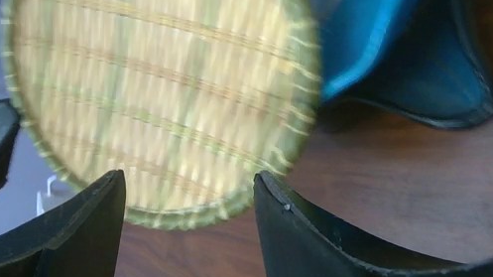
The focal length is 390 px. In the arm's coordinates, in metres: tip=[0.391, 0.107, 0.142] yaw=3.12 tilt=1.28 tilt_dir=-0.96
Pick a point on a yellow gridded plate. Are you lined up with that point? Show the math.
Yellow gridded plate: pixel (162, 53)
Spot straight below the gripper: (402, 163)
Error right in the picture ≈ -0.052 m
Error up in the picture ≈ 0.057 m
Picture right, in the arm's axes = (cos(yaw), sin(yaw)) = (cos(3.12), sin(3.12)) = (-1.000, 0.022)
Picture up, in the arm's axes = (-sin(yaw), cos(yaw)) = (-0.022, -1.000)
Move = error right · picture right + error up · picture up = -0.052 · (-1.000, 0.022) + 0.057 · (-0.022, -1.000) = (0.051, -0.058) m
Goal = tip + move = (0.391, 0.107) + (0.051, -0.058) = (0.442, 0.049) m
Distance to move = √(0.051² + (-0.058)²) = 0.077 m
Lined up (within 0.02 m)? 0.077 ≥ 0.02, so no
